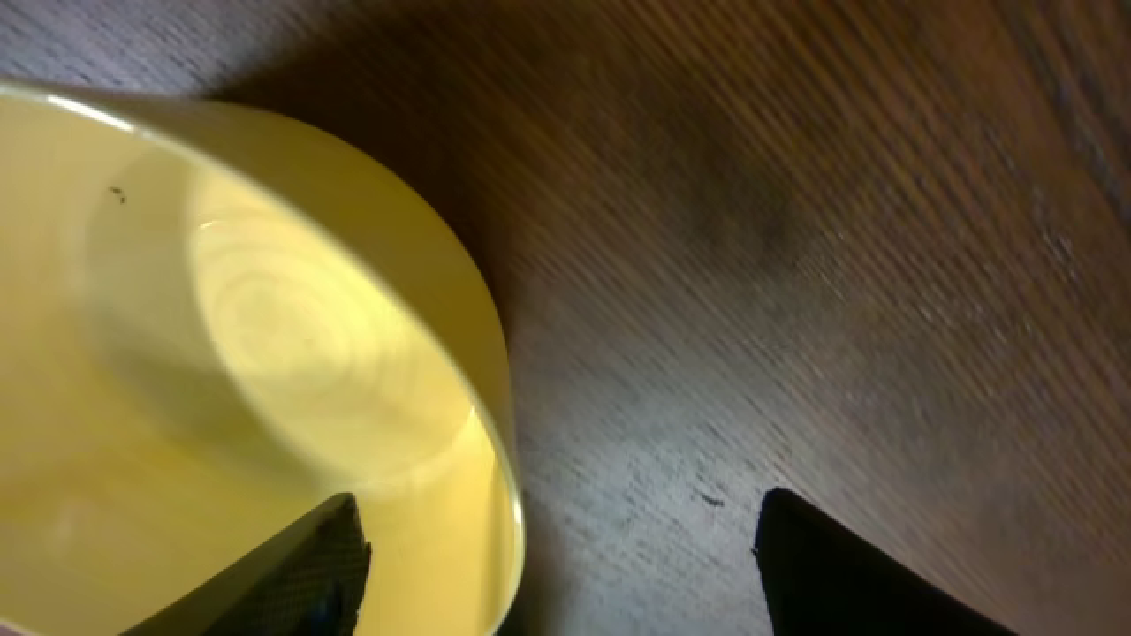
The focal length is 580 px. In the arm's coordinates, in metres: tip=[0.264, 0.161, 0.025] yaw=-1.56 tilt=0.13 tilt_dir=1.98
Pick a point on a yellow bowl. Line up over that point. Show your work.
Yellow bowl: at (253, 350)
Where the gripper would land: (582, 393)
Offset right in the picture ~ -0.074 m
Offset up in the picture ~ 0.007 m
Picture right, in the arm's axes = (cos(yaw), sin(yaw)) = (cos(-1.56), sin(-1.56)) = (0.011, -1.000)
Picture up, in the arm's axes = (-sin(yaw), cos(yaw)) = (1.000, 0.011)
Move = offset right * picture right + offset up * picture up = -0.074 * (0.011, -1.000) + 0.007 * (1.000, 0.011) = (0.006, 0.074) m
New position = tip + move = (0.264, 0.161) + (0.006, 0.074) = (0.270, 0.235) m
Length of the move = sqrt(0.006**2 + 0.074**2) = 0.074 m
Already lined up (within 0.02 m)? 0.074 >= 0.02, so no
